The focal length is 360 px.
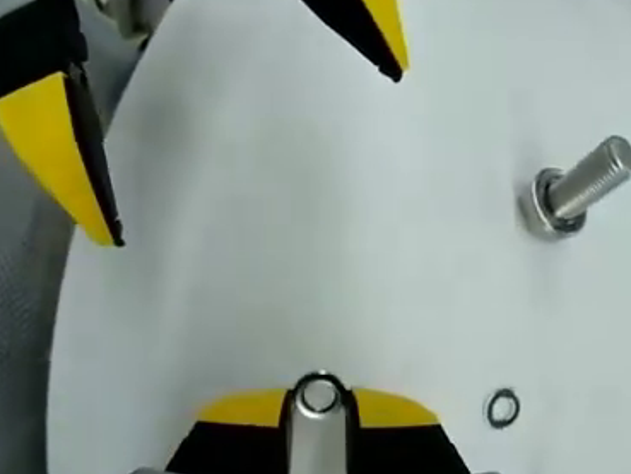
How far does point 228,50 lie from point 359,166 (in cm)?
11.2

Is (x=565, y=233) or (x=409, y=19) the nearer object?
(x=565, y=233)

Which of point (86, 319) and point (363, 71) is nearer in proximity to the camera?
point (86, 319)

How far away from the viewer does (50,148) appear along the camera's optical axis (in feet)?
0.216

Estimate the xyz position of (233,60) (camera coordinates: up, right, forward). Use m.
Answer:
(0.104, -0.048, 0.193)

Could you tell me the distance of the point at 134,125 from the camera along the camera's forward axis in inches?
7.06

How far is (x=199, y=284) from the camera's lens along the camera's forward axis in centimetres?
15.2

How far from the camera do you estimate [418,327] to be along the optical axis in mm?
147

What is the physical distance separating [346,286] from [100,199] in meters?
0.104

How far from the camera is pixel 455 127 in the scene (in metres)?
0.179

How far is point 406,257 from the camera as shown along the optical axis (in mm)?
157

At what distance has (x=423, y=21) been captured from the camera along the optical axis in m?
0.207

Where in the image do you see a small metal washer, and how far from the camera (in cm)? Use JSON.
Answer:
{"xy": [320, 394], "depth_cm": 12.8}

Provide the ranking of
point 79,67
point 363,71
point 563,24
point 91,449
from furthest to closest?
point 563,24, point 363,71, point 91,449, point 79,67

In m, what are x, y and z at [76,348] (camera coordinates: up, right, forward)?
(-0.054, -0.114, 0.142)

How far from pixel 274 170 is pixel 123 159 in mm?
83

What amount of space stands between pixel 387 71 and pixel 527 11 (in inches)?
9.27

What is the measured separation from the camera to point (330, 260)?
156 mm
